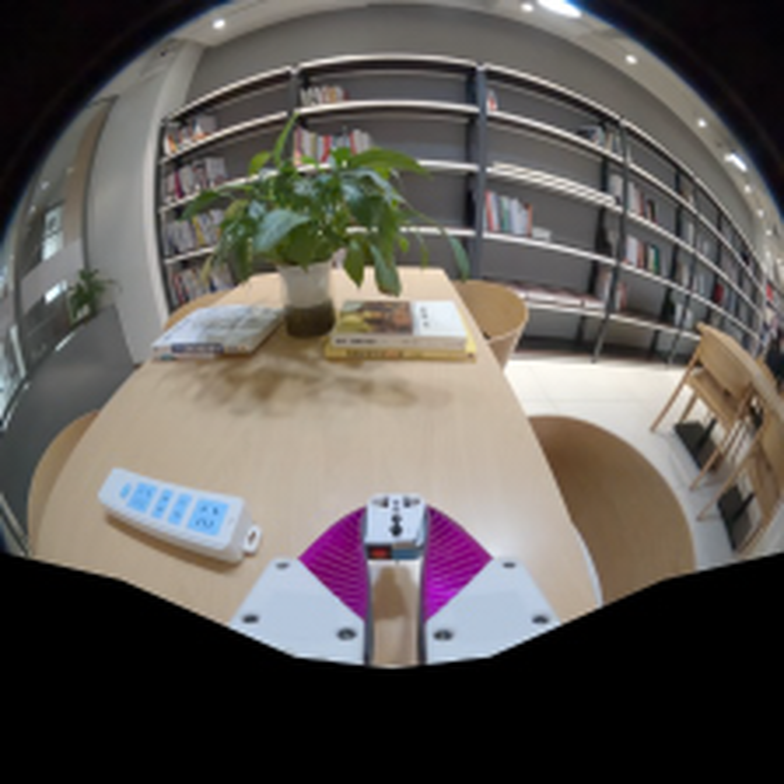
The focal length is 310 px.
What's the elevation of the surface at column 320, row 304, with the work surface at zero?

approximately 57 mm

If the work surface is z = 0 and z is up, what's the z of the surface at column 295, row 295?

approximately 79 mm

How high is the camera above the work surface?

approximately 236 mm

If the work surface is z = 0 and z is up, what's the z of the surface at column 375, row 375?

approximately 0 mm

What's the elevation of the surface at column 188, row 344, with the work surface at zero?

approximately 30 mm

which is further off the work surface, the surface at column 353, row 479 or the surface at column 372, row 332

the surface at column 372, row 332

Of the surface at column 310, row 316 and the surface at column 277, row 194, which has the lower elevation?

the surface at column 310, row 316

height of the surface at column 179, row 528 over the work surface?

approximately 33 mm

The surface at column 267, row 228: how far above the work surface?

approximately 212 mm

